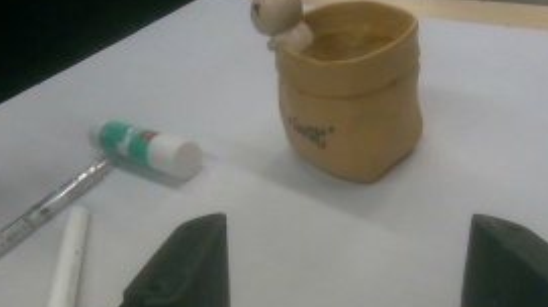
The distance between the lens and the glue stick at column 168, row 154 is 28.0 cm.
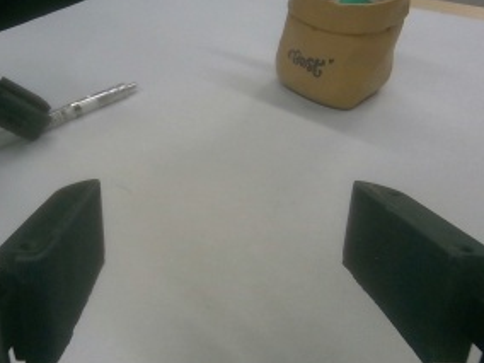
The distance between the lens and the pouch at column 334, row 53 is 24.7 cm.
